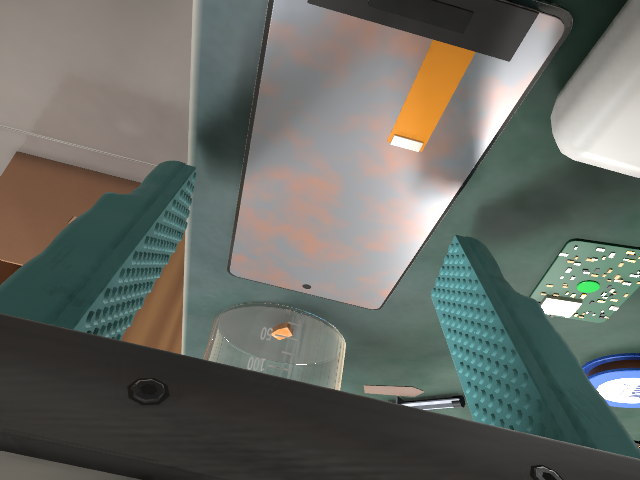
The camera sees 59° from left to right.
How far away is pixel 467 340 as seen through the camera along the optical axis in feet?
0.499

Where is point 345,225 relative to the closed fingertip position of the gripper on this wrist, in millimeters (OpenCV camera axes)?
(10, -3, 21)

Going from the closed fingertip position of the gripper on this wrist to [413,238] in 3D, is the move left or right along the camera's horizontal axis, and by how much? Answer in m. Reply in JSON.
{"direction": "right", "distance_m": 0.034}

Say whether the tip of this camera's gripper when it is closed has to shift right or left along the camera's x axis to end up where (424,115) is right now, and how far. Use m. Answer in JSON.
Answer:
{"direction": "right", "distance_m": 0.030}

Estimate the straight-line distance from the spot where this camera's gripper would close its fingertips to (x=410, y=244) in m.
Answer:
0.042

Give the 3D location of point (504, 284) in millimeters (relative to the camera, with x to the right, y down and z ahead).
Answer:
(50, 12, 155)

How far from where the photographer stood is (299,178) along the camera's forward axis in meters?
0.190

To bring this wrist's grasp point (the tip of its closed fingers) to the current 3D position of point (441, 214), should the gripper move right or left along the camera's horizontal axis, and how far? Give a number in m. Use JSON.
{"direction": "right", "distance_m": 0.042}

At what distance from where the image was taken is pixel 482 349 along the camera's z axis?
14.0 centimetres

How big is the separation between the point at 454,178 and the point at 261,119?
0.063 m

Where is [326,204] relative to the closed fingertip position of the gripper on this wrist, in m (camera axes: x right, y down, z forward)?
(0.003, -0.010, 0.013)

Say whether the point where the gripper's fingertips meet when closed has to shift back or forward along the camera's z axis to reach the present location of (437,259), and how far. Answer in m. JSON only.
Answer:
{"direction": "forward", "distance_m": 0.033}

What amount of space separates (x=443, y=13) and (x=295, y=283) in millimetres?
140

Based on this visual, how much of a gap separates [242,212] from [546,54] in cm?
11.6

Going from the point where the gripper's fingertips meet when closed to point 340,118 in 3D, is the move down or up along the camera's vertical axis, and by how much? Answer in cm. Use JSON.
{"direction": "up", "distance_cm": 3.3}

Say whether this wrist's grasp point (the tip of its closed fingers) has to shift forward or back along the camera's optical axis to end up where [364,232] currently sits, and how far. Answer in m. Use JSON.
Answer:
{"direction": "forward", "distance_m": 0.023}

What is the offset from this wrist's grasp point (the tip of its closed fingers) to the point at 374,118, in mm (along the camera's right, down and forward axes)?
(16, -33, -22)

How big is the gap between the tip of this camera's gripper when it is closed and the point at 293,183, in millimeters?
20

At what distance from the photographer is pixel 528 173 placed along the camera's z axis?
0.571 ft

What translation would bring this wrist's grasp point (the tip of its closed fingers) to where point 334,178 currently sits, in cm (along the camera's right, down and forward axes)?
(0.5, -1.8, 0.1)
